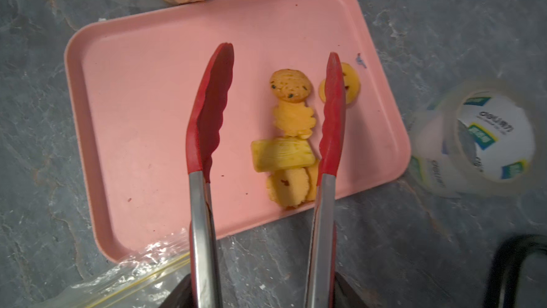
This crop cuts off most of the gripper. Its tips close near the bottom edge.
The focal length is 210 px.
**Question:** What is the fingertip distance to the smooth pink tray @ (135, 60)?
(1) 698 millimeters (2) 406 millimeters (3) 137 millimeters (4) 236 millimeters
**Answer:** 4

